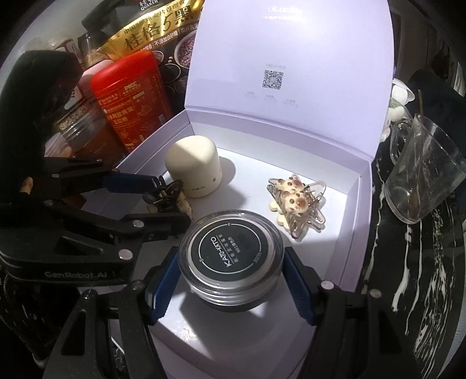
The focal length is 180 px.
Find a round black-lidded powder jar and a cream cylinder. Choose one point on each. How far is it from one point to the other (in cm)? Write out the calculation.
Round black-lidded powder jar: at (230, 257), depth: about 10.0 cm
Cream cylinder: at (191, 161), depth: about 15.7 cm
Offset across the image: about 7.8 cm
Depth offset = 15.7 - 10.0 = 5.7 cm
Total distance = sqrt(offset across the image^2 + depth offset^2) = sqrt(7.8^2 + 5.7^2) = 9.7 cm
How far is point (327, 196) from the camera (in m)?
0.171
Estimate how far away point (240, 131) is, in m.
0.189
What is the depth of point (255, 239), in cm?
10.7
